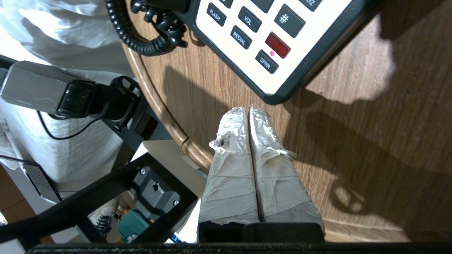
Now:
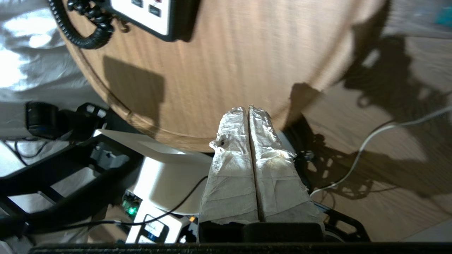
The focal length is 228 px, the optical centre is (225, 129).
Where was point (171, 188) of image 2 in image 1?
hidden
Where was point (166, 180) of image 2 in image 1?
hidden
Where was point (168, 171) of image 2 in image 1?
hidden
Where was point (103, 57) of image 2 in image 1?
[165, 67]
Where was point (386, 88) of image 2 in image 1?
out of view
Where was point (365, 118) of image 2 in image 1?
hidden
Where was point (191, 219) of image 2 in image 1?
hidden
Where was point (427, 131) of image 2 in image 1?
out of view
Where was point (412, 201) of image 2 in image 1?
out of view
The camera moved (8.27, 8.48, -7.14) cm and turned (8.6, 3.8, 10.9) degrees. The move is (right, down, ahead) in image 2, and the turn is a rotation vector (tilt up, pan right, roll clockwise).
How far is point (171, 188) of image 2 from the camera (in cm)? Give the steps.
In image 1: hidden, so can't triangulate
Depth by eye ≈ 36.2 cm
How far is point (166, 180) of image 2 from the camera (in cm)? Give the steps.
In image 1: hidden, so can't triangulate
Depth by eye ≈ 33.9 cm
